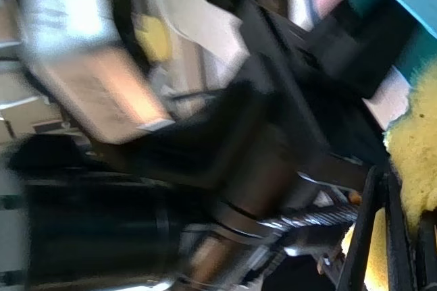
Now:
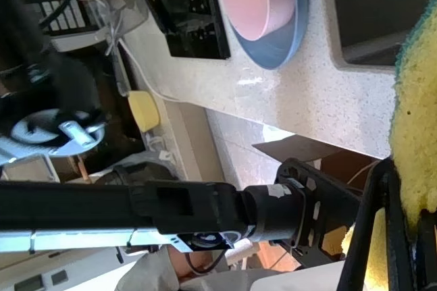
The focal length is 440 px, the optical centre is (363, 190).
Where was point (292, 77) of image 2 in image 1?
hidden
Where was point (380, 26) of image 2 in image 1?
out of view
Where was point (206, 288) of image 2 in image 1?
hidden
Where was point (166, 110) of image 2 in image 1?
[180, 47]
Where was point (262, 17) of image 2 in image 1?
hidden
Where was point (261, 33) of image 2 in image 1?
hidden
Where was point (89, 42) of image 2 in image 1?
out of view
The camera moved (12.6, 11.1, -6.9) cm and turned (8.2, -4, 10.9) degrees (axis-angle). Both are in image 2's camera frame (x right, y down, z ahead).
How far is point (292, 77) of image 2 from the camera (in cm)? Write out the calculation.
In image 1: hidden, so can't triangulate
Depth ≈ 58.4 cm
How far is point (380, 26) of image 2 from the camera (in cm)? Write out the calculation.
In image 1: out of view, so can't triangulate
Depth ≈ 52.7 cm
